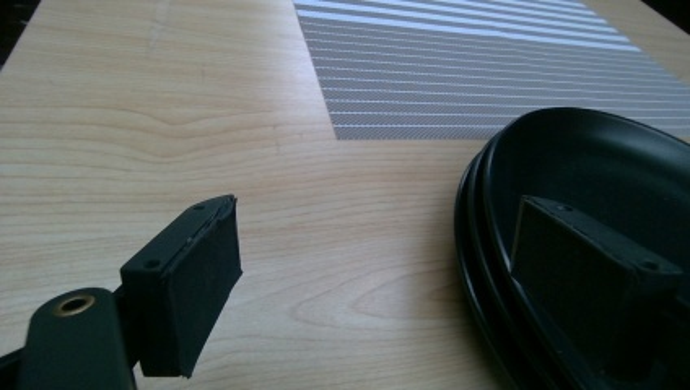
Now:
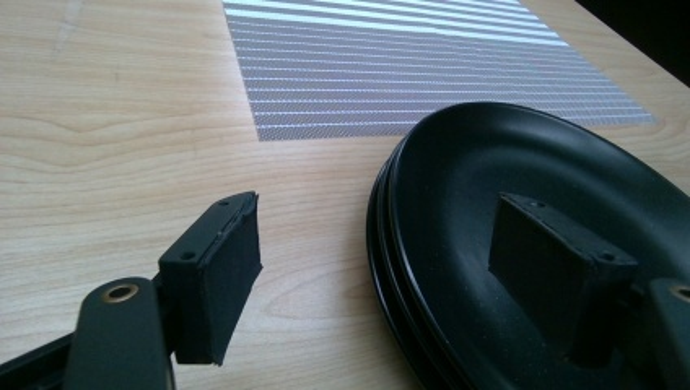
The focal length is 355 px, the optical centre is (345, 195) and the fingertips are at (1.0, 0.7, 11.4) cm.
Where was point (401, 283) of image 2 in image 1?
[500, 285]
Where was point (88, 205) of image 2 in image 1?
[184, 195]
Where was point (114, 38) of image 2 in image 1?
[199, 37]
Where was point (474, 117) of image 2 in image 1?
[558, 123]
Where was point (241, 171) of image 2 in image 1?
[321, 168]
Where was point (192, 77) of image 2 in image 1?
[271, 75]
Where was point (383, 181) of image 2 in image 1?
[471, 183]
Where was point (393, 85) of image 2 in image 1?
[461, 88]
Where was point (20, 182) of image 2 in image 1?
[125, 170]
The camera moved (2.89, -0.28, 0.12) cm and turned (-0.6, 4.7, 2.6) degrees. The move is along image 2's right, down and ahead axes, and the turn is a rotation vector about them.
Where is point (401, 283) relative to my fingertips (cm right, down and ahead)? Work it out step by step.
Match in image 1: (500, 285)
Lens distortion: small
Without the rotation = (500, 285) rotated by (0.6, -4.7, -2.6) degrees = (470, 272)
Disparity in x = 470 − 401 = 69 px
Pixels from centre = 470 − 345 = 125 px
Depth = (focal length × move right − pixels from centre × move ahead) / disparity = (355 × 2.89 − 125 × 0.12) / 69 = (1025.95 − 15) / 69 = 1010.95 / 69 = 14.7 cm
Right of the camera = (x − centre x) × depth / focal length = (401 − 345) × 14.7 / 355 = 2.3 cm
Down from the camera = (y − centre y) × depth / focal length = (283 − 195) × 14.7 / 355 = 3.6 cm
From the fingertips = (right, down, depth) − fingertips = (2.3, 3.6, 14.7) − (1.0, 0.7, 11.4) = (1.3, 2.9, 3.3) cm
Between the fingers? no
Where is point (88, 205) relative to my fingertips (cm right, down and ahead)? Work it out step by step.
Match in image 1: (184, 195)
Lens distortion: small
Without the rotation = (184, 195) rotated by (0.6, -4.7, -2.6) degrees = (148, 199)
Disparity in x = 148 − 88 = 60 px
Pixels from centre = 148 − 345 = -197 px
Depth = (focal length × move right − pixels from centre × move ahead) / disparity = (355 × 2.89 − (-197) × 0.12) / 60 = (1025.95 − (-23.64)) / 60 = 1049.59 / 60 = 17.5 cm
Right of the camera = (x − centre x) × depth / focal length = (88 − 345) × 17.5 / 355 = -12.7 cm
Down from the camera = (y − centre y) × depth / focal length = (205 − 195) × 17.5 / 355 = 0.5 cm
From the fingertips = (right, down, depth) − fingertips = (-12.7, 0.5, 17.5) − (1.0, 0.7, 11.4) = (-13.7, -0.2, 6.1) cm
Between the fingers? no
